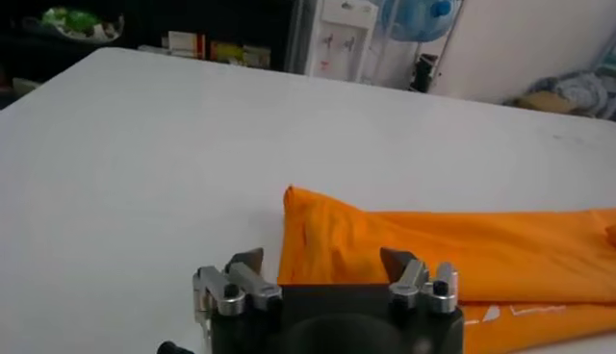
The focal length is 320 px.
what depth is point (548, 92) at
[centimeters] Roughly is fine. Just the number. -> 217
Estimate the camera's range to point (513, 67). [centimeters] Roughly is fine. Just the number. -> 213
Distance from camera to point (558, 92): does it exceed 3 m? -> No
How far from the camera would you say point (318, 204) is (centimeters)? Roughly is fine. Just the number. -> 27
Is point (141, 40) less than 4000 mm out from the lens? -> Yes
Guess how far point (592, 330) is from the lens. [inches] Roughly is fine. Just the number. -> 10
